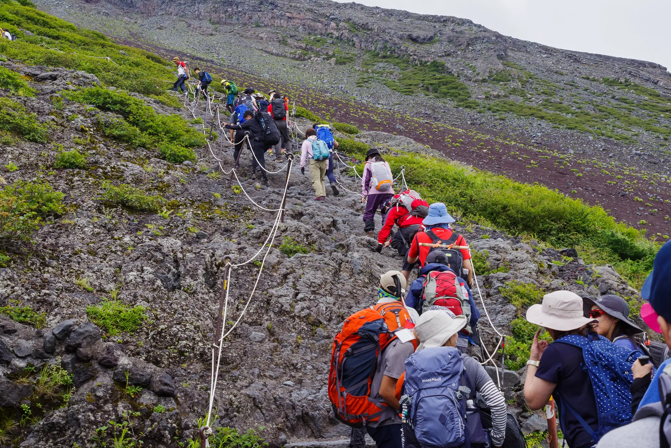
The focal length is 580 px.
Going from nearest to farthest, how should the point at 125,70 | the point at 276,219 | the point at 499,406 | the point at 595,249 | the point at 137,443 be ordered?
the point at 499,406 → the point at 137,443 → the point at 276,219 → the point at 595,249 → the point at 125,70

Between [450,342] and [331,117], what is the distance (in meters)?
32.9

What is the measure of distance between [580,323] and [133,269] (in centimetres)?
670

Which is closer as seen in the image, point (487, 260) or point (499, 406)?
point (499, 406)

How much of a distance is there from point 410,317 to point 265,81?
5580 cm

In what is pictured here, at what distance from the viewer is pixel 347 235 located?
12.2 metres

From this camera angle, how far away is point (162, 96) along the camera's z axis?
21.1 m

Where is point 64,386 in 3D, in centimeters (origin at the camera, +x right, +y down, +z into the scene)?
(-284, 169, 622)

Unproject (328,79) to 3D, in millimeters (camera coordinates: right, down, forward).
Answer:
(-883, -18076, 70871)

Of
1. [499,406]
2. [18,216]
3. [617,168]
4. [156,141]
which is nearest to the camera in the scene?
[499,406]

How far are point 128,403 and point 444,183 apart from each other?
628 inches

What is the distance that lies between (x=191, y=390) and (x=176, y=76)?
81.3ft

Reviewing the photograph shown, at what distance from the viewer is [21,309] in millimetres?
7121

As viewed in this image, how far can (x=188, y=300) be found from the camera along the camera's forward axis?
8672mm

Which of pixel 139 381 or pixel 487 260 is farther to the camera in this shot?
pixel 487 260

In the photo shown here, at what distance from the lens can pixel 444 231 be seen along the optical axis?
26.6 feet

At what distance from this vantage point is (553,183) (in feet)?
94.9

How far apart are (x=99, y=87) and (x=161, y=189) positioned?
710cm

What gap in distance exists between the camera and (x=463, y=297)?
670cm

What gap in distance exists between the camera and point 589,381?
377cm

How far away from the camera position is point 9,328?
664 cm

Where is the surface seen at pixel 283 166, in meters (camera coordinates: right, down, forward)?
(-1.49, -1.68, 16.50)

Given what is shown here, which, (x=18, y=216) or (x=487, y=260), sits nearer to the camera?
(x=18, y=216)
